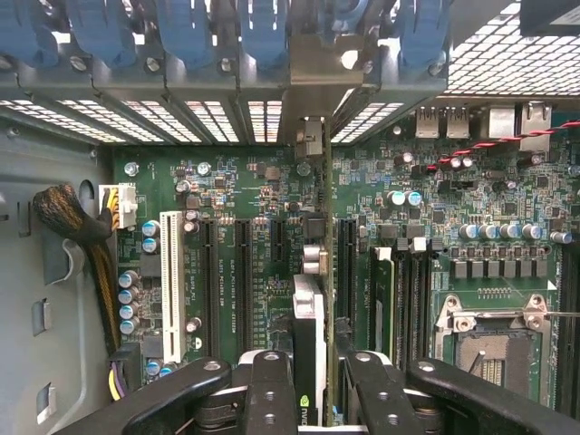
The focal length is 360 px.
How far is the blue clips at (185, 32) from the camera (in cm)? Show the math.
Real span ~ 1.2 cm
Edge pixels: (161, 37), (209, 29)
Span in pixels = sqrt((209 - 161)**2 + (37 - 29)**2) = 49 px
Depth = focal length * real span / span in pixels = 360 * 1.2 / 49 = 8.8 cm
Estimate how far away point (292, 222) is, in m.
0.214
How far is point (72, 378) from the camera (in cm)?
17.5
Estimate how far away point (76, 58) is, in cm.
9.7
